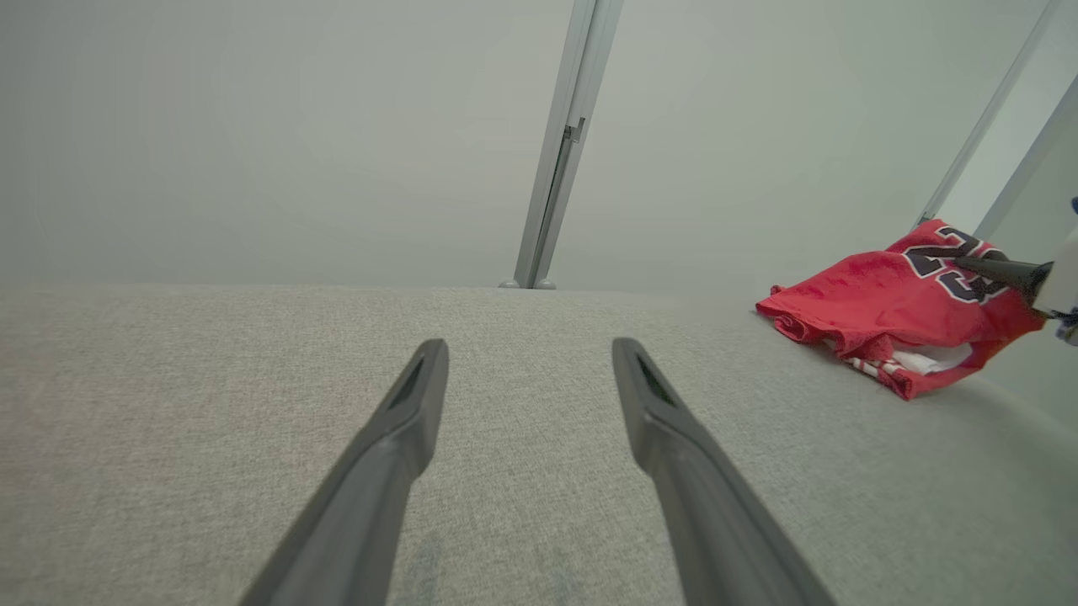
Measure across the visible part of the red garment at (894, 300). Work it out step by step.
True size ≈ 13.5 cm
Opposite edges: (874, 251), (932, 389)
Apparent size = √((932 - 874)² + (389 - 251)²) = 150 px
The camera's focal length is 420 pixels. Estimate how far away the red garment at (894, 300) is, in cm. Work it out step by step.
Distance from the camera = focal length · true size / apparent size = 420 · 13.5 / 150 = 37.8 cm
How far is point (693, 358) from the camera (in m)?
0.307
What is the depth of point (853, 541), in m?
0.186
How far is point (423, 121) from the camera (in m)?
0.519
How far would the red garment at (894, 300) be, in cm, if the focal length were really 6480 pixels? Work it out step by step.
Distance from the camera = focal length · true size / apparent size = 6480 · 13.5 / 150 = 583.2 cm
